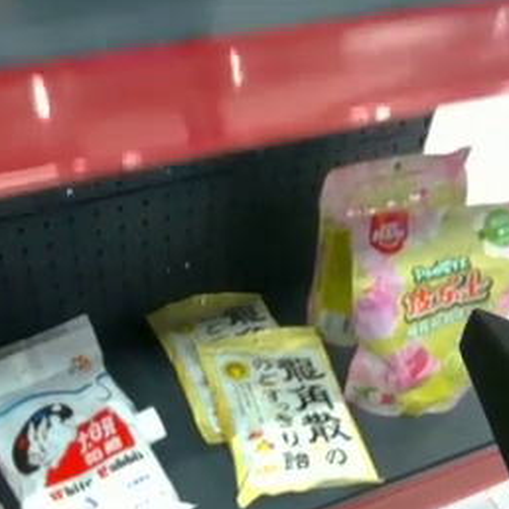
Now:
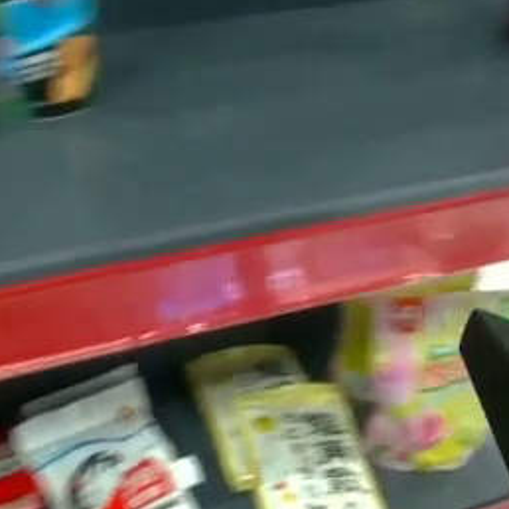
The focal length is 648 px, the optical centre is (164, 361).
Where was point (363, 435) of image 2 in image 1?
[343, 380]
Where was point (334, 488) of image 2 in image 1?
[315, 435]
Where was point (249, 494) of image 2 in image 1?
[224, 444]
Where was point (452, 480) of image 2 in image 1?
[443, 422]
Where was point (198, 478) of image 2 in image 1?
[160, 432]
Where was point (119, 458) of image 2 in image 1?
[73, 411]
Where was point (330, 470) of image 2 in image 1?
[310, 416]
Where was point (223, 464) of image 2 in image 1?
[193, 414]
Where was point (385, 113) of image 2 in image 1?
out of view
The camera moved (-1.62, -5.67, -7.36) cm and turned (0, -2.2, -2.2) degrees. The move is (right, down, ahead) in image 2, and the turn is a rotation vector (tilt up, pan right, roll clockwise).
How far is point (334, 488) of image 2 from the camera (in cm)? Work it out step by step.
Match in image 1: (315, 435)
Lens distortion: small
Without the rotation = (315, 435) rotated by (0, 2.2, 2.2) degrees = (338, 442)
Disparity in y = 442 − 488 = -46 px
Pixels from centre = 442 − 361 = 81 px
Depth = (focal length × move down − pixels from centre × move ahead) / disparity = (648 × (-5.67) − 81 × (-7.36)) / (-46) = (-3674.16 − (-596.16)) / (-46) = -3078 / (-46) = 66.9 cm
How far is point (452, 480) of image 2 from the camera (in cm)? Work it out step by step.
Match in image 1: (443, 422)
Lens distortion: small
Without the rotation = (443, 422) rotated by (0, 2.2, 2.2) degrees = (470, 434)
Disparity in y = 434 − 480 = -46 px
Pixels from centre = 434 − 361 = 73 px
Depth = (focal length × move down − pixels from centre × move ahead) / disparity = (648 × (-5.67) − 73 × (-7.36)) / (-46) = (-3674.16 − (-537.28)) / (-46) = -3136.88 / (-46) = 68.2 cm
